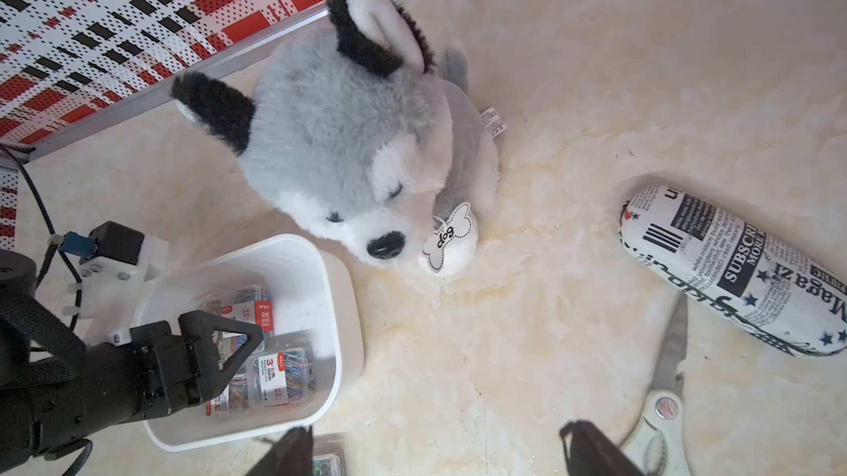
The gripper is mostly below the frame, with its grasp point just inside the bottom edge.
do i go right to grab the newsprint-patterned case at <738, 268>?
yes
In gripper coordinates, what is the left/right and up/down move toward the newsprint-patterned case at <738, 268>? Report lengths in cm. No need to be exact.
21 cm to the right, 3 cm down
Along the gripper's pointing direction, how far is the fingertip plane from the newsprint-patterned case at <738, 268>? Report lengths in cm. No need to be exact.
approximately 16 cm
